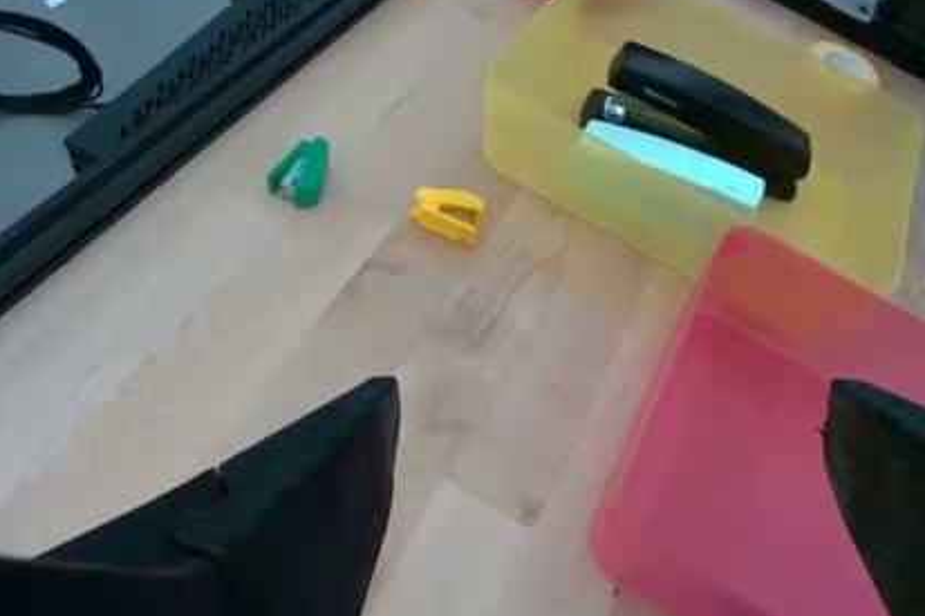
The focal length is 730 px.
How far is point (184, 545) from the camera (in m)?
0.060
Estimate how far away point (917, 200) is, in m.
0.549
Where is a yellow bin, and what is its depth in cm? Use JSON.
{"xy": [619, 5], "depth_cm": 52.6}
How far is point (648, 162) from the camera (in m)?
0.396
